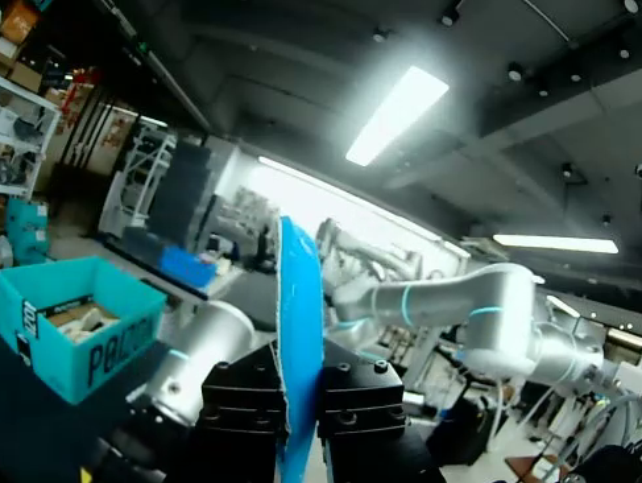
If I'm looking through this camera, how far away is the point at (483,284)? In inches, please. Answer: 15.9
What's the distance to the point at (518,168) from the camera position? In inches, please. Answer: 96.8
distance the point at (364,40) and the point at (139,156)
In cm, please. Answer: 384.8
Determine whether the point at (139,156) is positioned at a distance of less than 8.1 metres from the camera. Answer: yes
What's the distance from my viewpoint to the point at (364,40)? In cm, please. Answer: 211.1
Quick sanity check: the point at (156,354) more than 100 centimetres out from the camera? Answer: no
